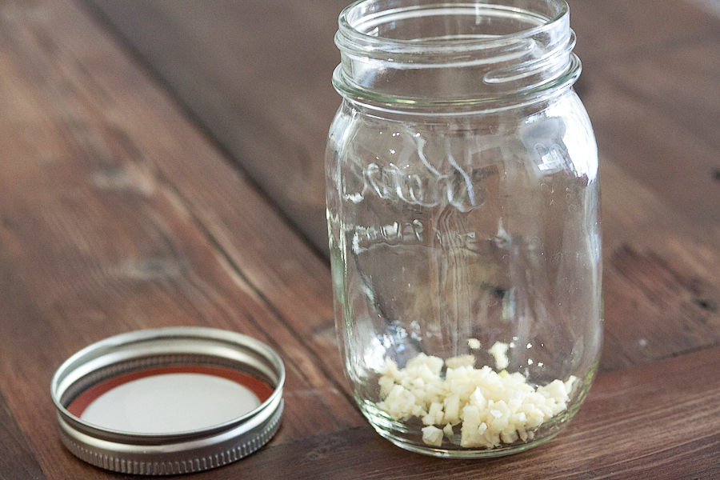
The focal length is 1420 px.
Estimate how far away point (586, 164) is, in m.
0.423
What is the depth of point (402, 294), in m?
0.432
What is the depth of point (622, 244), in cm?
54.4
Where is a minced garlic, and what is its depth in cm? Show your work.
Location: (469, 400)
Edge pixels: (381, 389), (563, 410)
Size in the image = sqrt((563 - 381)^2 + (410 - 389)^2) = 183 px
Physical size ≈ 5.4 cm
Distance from the camera = focal length * physical size / size in the image = 1420 * 5.4 / 183 = 41.9 cm
